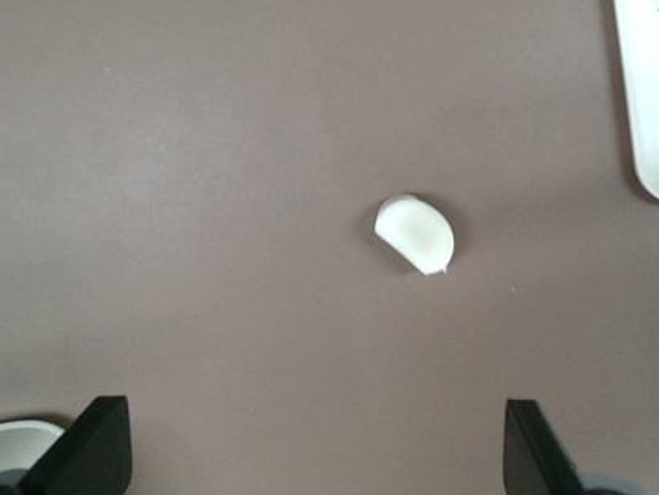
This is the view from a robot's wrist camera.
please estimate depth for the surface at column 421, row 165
The depth is 492 millimeters.
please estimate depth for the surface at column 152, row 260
The depth is 523 millimeters.
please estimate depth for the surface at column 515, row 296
The depth is 505 millimeters.
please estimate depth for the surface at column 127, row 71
The depth is 497 millimeters.
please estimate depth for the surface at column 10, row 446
The depth is 514 millimeters.
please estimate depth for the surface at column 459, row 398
The depth is 523 millimeters.
